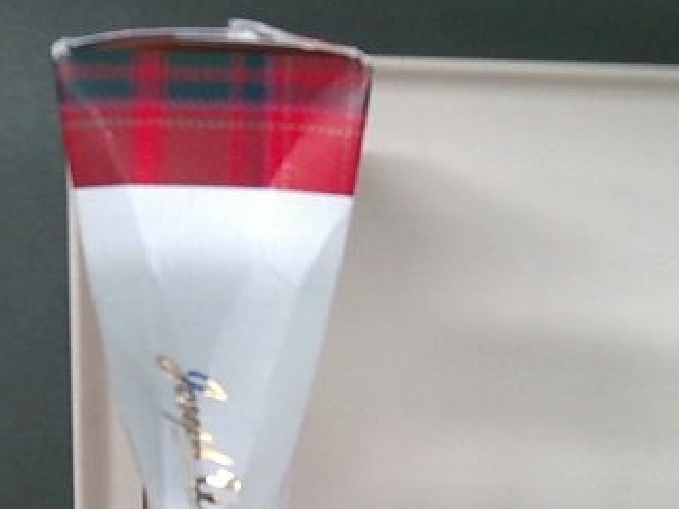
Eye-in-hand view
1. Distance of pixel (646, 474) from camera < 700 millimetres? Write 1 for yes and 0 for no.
1
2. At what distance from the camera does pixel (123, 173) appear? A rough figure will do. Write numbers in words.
One hundred sixteen millimetres
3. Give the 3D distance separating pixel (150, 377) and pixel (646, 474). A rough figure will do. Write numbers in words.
Two hundred twenty-seven millimetres
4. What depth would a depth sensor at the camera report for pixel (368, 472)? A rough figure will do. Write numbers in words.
Two hundred seventy-six millimetres
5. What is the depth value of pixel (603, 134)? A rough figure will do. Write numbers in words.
Two hundred seventy-nine millimetres
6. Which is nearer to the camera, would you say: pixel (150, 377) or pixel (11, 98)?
Pixel (150, 377)
